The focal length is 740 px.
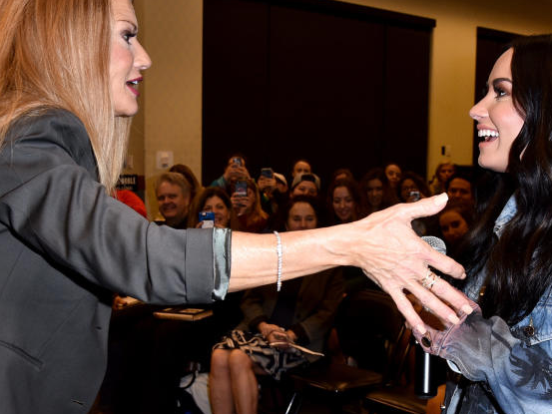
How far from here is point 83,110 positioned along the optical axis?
138cm

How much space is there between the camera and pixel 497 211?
173cm

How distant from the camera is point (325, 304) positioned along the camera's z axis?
4.25m

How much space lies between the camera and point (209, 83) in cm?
840

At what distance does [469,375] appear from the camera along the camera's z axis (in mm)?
1276

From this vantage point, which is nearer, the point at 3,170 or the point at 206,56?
the point at 3,170

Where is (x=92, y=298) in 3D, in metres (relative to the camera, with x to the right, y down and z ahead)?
(-0.33, 0.17, 1.35)

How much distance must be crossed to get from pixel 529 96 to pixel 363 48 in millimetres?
8809

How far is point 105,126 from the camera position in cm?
143

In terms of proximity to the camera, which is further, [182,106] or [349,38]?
[349,38]

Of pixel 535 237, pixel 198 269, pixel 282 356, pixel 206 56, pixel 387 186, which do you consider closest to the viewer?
pixel 198 269

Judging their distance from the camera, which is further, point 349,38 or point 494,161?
point 349,38

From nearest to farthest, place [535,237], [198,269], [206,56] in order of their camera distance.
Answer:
[198,269] < [535,237] < [206,56]

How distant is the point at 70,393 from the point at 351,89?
8969mm

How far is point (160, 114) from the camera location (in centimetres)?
739

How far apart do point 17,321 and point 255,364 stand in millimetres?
2946

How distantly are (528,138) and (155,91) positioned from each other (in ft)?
20.4

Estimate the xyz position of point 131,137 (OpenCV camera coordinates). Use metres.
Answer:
(-1.40, -0.68, 7.18)

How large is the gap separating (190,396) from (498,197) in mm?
3069

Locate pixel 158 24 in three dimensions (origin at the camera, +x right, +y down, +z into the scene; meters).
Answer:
(-1.14, -1.78, 7.19)

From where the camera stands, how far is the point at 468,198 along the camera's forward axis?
6.74 metres

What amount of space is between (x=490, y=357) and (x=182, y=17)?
667 centimetres

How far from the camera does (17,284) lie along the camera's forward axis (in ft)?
4.13
